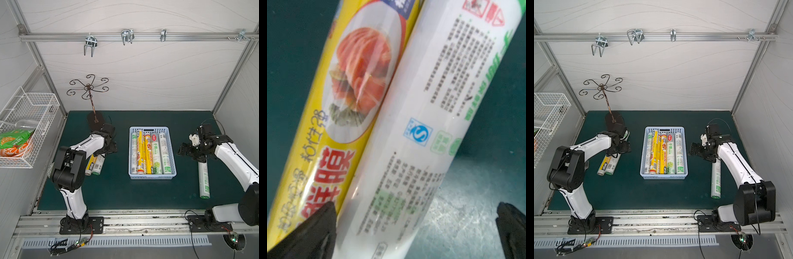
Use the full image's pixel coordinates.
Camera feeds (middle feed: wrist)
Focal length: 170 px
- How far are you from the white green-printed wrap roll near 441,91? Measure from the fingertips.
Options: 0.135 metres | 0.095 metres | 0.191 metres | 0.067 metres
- 0.067 metres
